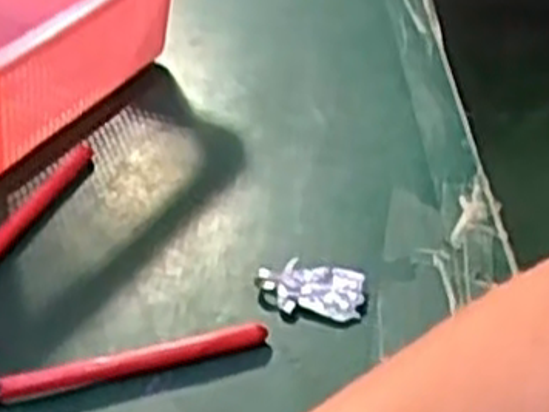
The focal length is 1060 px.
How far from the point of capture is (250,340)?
1.314 ft

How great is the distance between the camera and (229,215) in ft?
1.533

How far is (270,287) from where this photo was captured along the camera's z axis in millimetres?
422

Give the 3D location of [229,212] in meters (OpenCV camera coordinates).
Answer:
(-0.020, 0.003, 0.470)

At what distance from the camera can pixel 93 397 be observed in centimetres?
38.8

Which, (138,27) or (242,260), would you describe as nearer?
(242,260)

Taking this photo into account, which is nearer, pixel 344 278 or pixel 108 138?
pixel 344 278

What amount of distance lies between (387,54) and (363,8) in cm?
6.0

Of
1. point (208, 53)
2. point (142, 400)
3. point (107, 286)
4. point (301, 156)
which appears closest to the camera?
point (142, 400)

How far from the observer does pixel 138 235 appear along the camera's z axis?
0.465 meters

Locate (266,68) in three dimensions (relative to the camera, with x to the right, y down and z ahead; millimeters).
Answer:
(-4, -70, 548)

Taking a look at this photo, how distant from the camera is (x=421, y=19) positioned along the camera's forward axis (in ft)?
1.907

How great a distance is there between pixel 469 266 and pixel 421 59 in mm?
165

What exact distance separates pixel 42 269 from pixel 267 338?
10.7cm

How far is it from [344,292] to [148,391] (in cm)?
8.6

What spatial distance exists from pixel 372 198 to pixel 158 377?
136 millimetres

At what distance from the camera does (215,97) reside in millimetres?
536

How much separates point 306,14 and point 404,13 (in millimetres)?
54

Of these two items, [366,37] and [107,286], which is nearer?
[107,286]

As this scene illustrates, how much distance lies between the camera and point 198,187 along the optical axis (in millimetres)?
486

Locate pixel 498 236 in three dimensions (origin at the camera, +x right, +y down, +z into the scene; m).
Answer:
(0.094, 0.013, 0.447)

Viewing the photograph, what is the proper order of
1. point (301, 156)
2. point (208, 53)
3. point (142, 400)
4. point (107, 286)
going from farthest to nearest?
point (208, 53) → point (301, 156) → point (107, 286) → point (142, 400)

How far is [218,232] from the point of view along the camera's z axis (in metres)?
0.457
